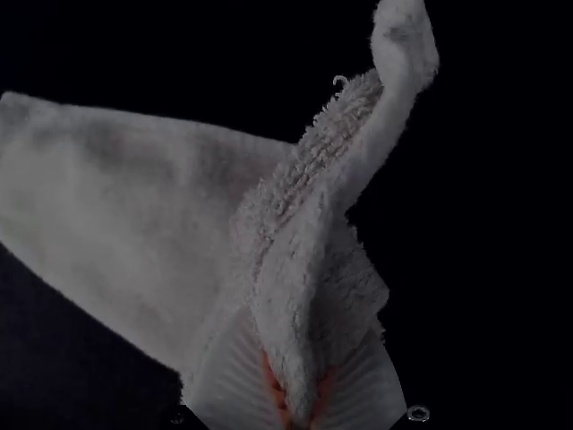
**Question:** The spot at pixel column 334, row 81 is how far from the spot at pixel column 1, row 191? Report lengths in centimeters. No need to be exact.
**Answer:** Looks like 16cm.

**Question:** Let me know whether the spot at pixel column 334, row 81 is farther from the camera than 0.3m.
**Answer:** No

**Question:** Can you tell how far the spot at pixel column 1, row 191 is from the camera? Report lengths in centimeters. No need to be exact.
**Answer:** Maybe 17cm.

